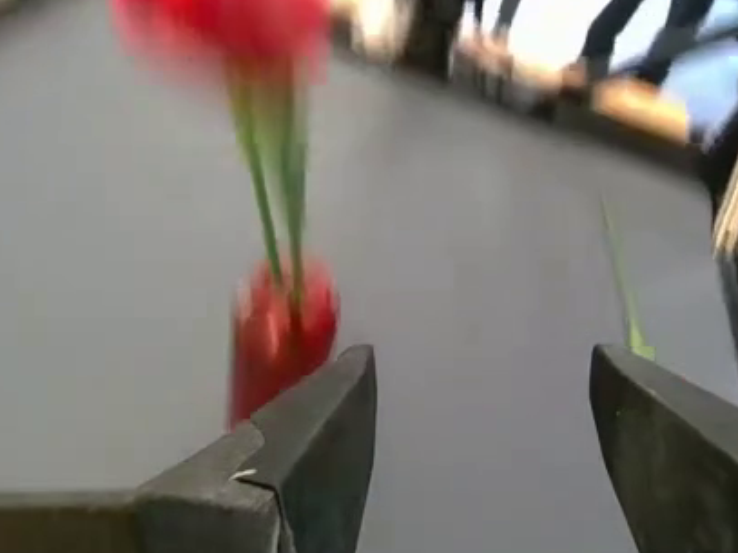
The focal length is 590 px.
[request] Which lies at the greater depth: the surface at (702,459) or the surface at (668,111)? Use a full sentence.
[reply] Out of the surface at (702,459) and the surface at (668,111), the one further from the camera is the surface at (668,111).
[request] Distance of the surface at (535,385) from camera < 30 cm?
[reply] no
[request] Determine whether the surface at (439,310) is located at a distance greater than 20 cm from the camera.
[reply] yes
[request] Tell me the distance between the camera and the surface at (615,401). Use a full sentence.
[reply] The surface at (615,401) lies at roughly 9.0 cm from the camera.
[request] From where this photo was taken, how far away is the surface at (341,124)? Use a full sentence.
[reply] The range from the camera to the surface at (341,124) is 57.6 cm.
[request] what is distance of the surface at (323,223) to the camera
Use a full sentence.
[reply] The camera's distance to the surface at (323,223) comes out to 48.5 cm.
